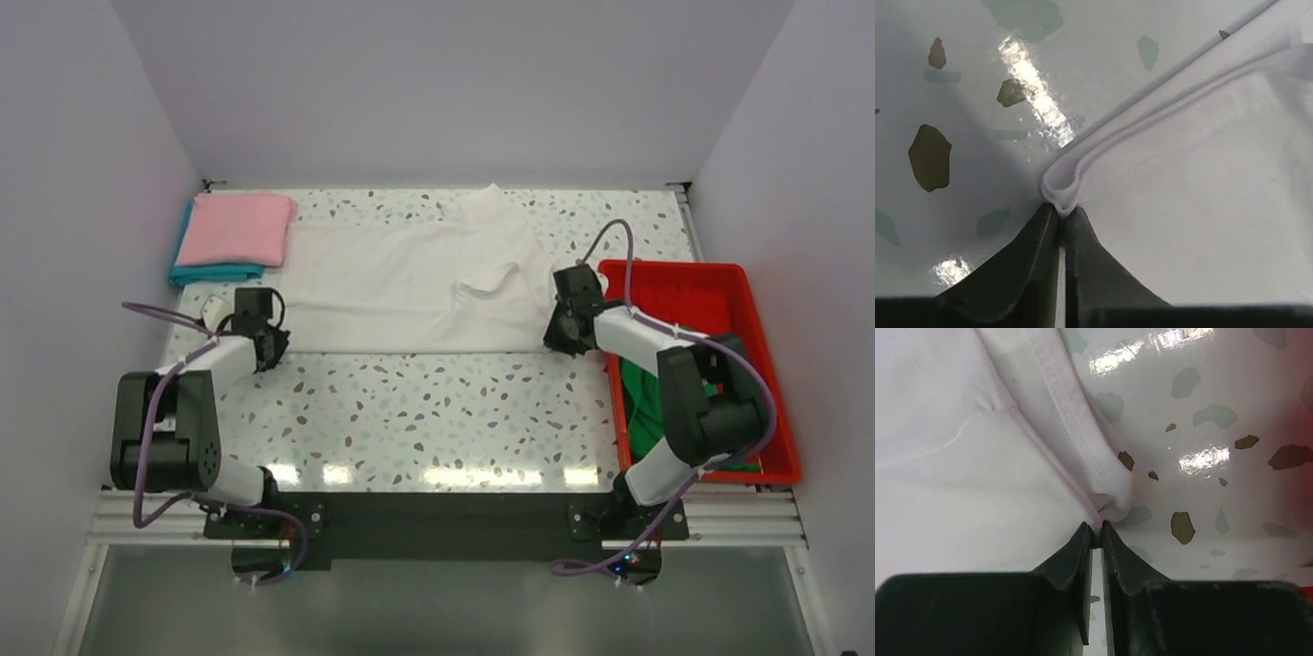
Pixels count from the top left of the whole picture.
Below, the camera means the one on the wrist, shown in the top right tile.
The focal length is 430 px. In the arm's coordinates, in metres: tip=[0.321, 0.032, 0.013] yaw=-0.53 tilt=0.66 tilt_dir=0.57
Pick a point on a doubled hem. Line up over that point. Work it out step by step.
Doubled hem: pixel (1090, 165)
Going straight down, the gripper lands at: (1058, 210)
Error right in the image ≈ 0.011 m
Error up in the image ≈ 0.016 m
Image right, in the arm's axes = (cos(yaw), sin(yaw)) = (cos(-0.53), sin(-0.53)) = (0.863, -0.506)
Image up, in the arm's axes = (-sin(yaw), cos(yaw)) = (0.506, 0.863)
Move = error right × image right + error up × image up = 0.011 × (0.863, -0.506) + 0.016 × (0.506, 0.863) = (0.018, 0.008) m
Goal = tip + move = (0.321, 0.032) + (0.018, 0.008) = (0.339, 0.040) m
Length of the move = √(0.018² + 0.008²) = 0.01970 m
Lined up before moving (within 0.02 m)? 0.01970 < 0.02, so yes
